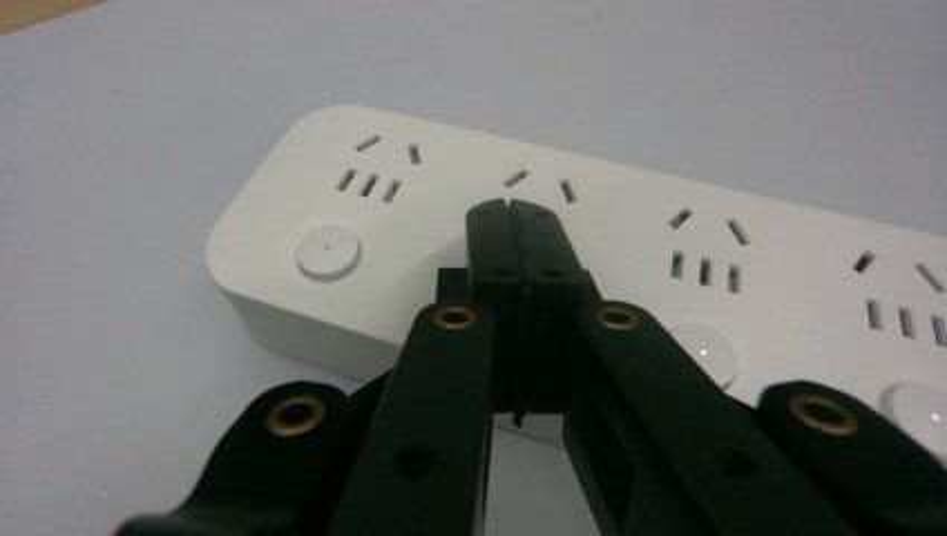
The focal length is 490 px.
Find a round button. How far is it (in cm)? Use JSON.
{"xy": [327, 251], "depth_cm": 11.3}
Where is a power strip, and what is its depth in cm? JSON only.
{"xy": [794, 291], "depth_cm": 10.9}
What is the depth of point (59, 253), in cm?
15.1
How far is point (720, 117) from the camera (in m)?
0.187
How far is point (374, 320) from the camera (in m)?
0.105
